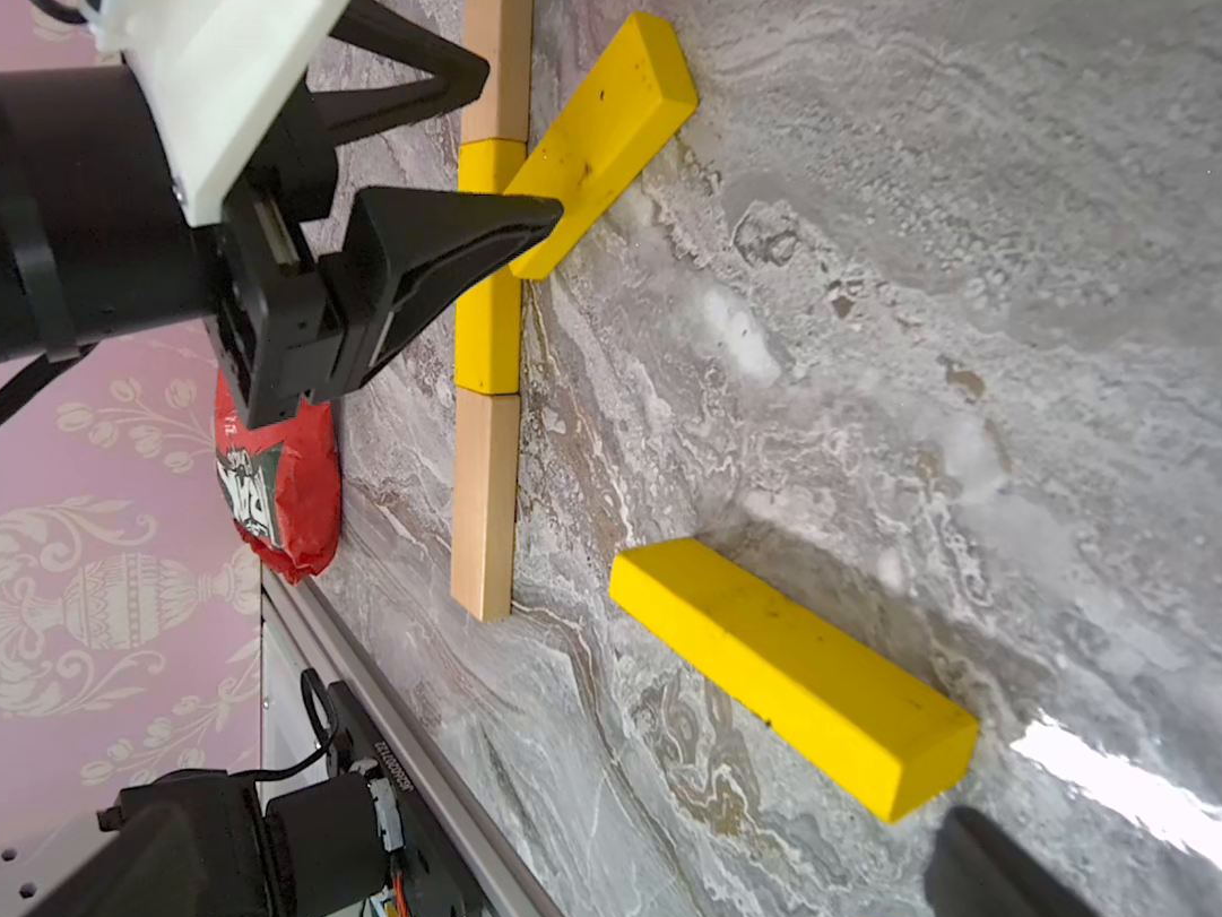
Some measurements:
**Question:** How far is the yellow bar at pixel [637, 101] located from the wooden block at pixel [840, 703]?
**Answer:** 0.156 m or so.

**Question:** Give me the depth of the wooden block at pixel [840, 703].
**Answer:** Looks like 0.161 m.

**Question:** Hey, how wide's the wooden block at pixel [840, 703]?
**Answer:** Somewhere near 0.028 m.

